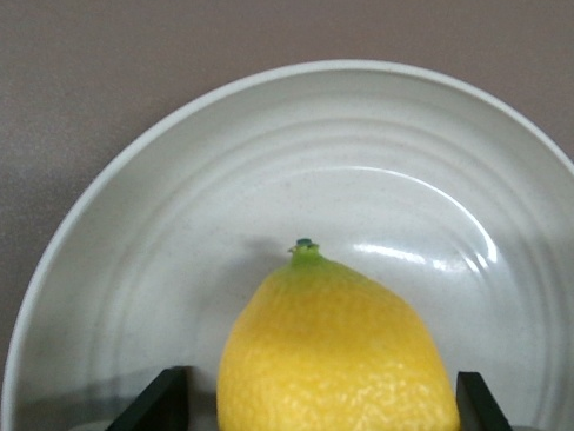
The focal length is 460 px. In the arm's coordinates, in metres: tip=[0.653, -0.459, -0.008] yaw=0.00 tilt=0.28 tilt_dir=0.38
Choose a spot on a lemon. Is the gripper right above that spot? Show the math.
Lemon: pixel (335, 392)
Going straight down, the gripper lands at: (323, 393)
Gap right in the image: about -0.010 m (measured in the arm's xy plane; from this camera angle, the point appears right of the landing spot)
Gap up in the image: about 0.023 m
Image right, in the arm's axes = (cos(yaw), sin(yaw)) = (cos(0.00), sin(0.00)) = (1.000, 0.000)
Image up, in the arm's axes = (-sin(yaw), cos(yaw)) = (0.000, 1.000)
Move = gap right * image right + gap up * image up = -0.010 * (1.000, 0.000) + 0.023 * (0.000, 1.000) = (-0.010, 0.023) m
New position = tip + move = (0.653, -0.459) + (-0.010, 0.023) = (0.643, -0.436) m
Length of the move = sqrt((-0.010)^2 + 0.023^2) = 0.025 m
Lined up (within 0.02 m)? 0.025 >= 0.02, so no
